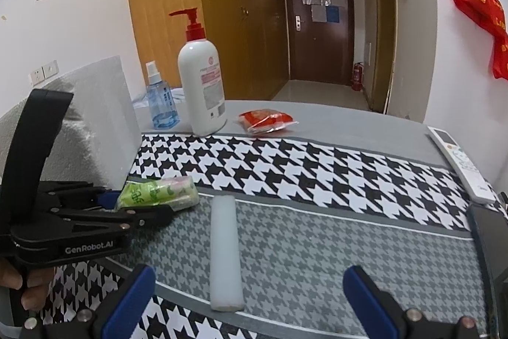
If this picture were projected onto a translucent screen, which side would the foam box at column 99, row 140 be on for someone watching from behind it: left or right?
Answer:
right
Someone directly behind the camera, looking where it looks, wants to face the foam box at column 99, row 140. Should they turn left or right?
Answer:
left
